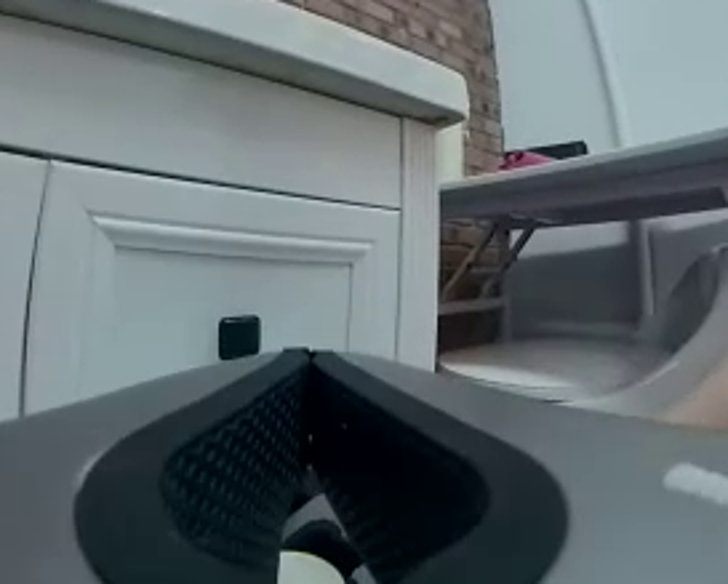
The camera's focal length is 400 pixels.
From where this photo was taken, how far away is the spot at column 116, row 358?
A. 37.4 cm B. 23.3 cm
Answer: B
What's farther from the viewpoint: the spot at column 310, row 110 or the spot at column 126, row 308?
A. the spot at column 310, row 110 B. the spot at column 126, row 308
Answer: A
Does the camera see the spot at column 284, row 340 at a greater distance than the spot at column 166, row 294?
A. No B. Yes
Answer: B
Find how much deeper the spot at column 249, row 257 is than the spot at column 108, row 364 in this image.
A. 2.8 cm B. 5.2 cm C. 17.4 cm D. 9.5 cm
Answer: B
How far does the spot at column 126, row 308 sit from the spot at column 310, row 110?
A. 20.5 cm B. 36.0 cm C. 11.7 cm
Answer: A
